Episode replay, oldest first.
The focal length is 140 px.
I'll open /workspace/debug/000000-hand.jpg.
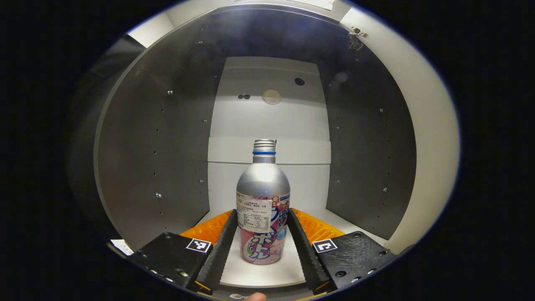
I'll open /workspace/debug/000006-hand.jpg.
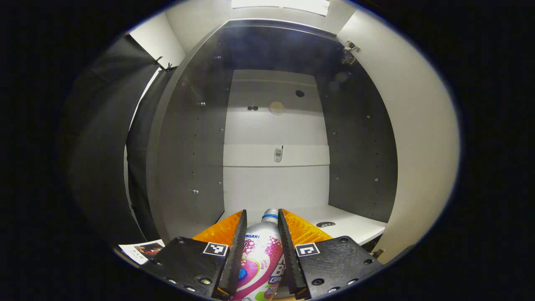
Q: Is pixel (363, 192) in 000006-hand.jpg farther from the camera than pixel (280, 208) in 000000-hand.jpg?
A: yes
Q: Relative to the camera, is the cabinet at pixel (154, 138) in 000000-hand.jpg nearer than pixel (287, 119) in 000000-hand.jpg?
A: yes
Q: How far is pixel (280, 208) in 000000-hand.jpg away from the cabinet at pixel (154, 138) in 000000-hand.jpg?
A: approximately 180 millimeters
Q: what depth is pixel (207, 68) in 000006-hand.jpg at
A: approximately 193 millimeters
